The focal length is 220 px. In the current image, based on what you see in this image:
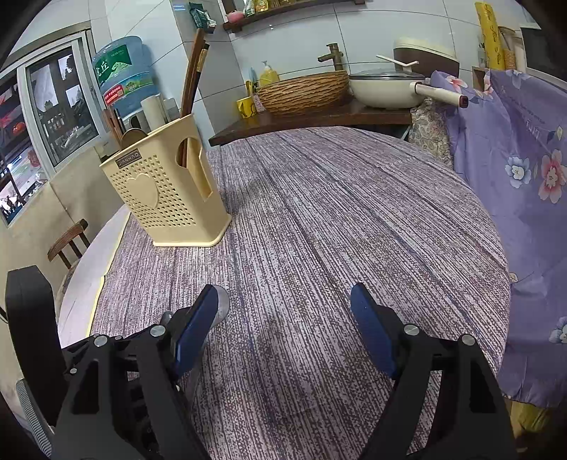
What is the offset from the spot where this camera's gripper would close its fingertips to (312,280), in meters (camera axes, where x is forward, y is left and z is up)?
(0.063, -0.025, -0.010)

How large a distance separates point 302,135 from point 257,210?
1.049 ft

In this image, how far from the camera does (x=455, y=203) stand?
0.212 meters

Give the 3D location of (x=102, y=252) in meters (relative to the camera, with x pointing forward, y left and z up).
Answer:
(0.338, 0.377, -0.050)

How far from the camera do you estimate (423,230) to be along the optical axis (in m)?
0.199

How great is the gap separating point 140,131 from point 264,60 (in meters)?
1.036

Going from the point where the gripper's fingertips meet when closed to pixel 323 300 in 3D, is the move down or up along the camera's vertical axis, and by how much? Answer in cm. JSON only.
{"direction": "down", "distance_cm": 2.4}

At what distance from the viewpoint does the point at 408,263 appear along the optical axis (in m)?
0.176

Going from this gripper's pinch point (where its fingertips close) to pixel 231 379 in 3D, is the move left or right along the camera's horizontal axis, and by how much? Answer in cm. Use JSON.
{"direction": "left", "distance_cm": 4.1}

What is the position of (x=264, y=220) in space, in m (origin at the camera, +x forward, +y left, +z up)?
(0.279, 0.024, 0.010)

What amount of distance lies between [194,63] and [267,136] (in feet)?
1.381

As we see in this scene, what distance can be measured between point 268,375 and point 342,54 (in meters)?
1.152

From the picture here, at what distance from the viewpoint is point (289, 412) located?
0.109m

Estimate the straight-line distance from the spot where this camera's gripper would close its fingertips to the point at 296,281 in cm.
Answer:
7.0

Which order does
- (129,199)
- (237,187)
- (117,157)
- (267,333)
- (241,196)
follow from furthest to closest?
(237,187)
(241,196)
(129,199)
(117,157)
(267,333)

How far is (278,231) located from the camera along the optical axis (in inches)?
10.11

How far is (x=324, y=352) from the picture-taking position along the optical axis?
139 millimetres

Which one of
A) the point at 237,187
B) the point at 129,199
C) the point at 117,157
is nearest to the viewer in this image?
the point at 117,157

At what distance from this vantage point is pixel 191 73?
7.16 inches

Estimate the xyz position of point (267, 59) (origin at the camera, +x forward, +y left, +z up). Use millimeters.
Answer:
(907, 84, 905)

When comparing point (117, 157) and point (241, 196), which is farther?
point (241, 196)

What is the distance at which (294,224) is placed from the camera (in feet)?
0.847

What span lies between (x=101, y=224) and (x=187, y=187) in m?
0.977

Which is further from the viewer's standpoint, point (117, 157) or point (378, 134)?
point (378, 134)

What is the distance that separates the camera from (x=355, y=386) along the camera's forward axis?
0.372 ft

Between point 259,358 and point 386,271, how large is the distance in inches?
5.15

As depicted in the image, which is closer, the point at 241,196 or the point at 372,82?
the point at 241,196
